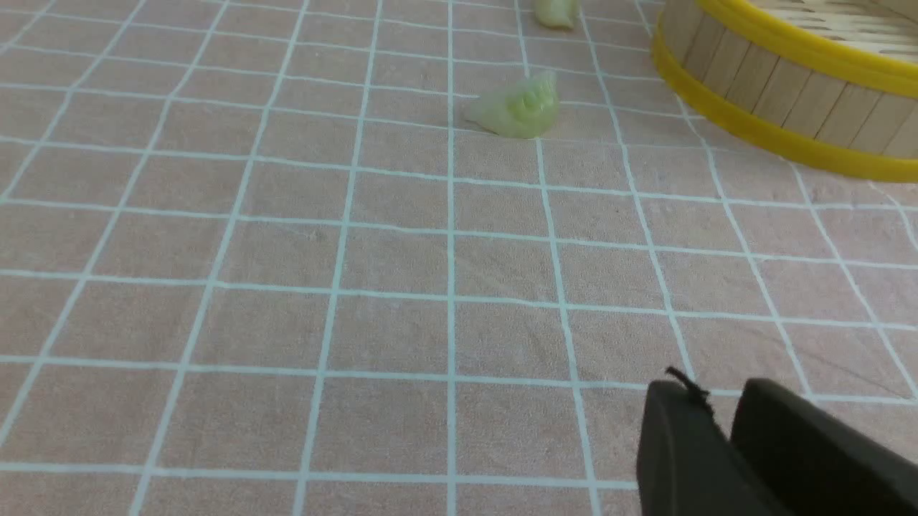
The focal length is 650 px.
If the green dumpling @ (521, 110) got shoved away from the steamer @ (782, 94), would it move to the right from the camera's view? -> No.
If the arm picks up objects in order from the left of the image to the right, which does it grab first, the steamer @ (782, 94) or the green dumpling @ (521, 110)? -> The green dumpling.
